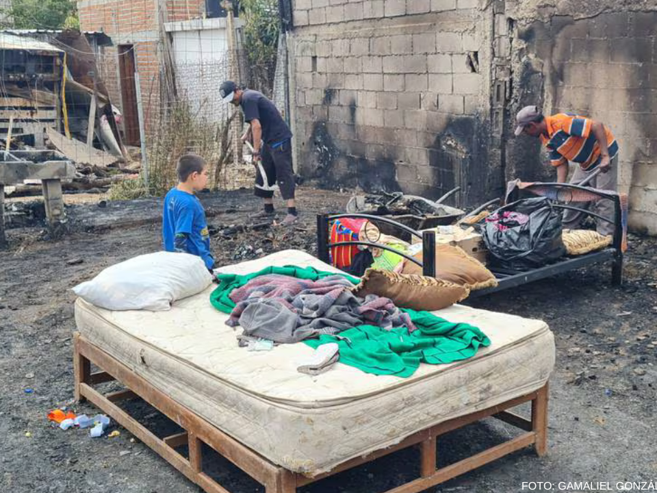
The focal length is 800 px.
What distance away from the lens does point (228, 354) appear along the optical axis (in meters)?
3.78

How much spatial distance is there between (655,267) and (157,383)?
5101mm

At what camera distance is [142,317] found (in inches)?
175

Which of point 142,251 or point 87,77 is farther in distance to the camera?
point 87,77

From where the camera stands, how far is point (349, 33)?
39.1 ft

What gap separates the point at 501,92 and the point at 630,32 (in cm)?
170

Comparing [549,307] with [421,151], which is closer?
[549,307]

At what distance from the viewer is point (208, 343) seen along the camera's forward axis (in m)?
3.96

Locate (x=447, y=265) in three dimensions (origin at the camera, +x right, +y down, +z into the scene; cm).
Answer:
(84, 13, 566)

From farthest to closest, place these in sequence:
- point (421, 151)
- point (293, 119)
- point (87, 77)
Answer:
1. point (87, 77)
2. point (293, 119)
3. point (421, 151)

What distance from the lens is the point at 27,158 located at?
966cm

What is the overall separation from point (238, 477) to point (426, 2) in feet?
26.1

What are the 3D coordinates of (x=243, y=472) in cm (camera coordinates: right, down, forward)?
(-42, 112, 399)

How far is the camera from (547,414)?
4.26 meters

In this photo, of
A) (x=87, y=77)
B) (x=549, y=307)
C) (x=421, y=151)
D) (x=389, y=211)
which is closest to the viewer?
(x=549, y=307)

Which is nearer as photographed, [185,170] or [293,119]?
[185,170]

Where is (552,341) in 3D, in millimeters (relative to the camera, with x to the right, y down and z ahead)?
(1126, 476, 4000)

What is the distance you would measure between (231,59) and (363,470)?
1031cm

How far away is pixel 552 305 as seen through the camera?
6477 mm

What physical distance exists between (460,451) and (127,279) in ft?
6.86

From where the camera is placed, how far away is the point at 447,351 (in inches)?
143

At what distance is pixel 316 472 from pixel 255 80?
11618 mm

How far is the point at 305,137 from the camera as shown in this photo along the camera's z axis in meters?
13.4
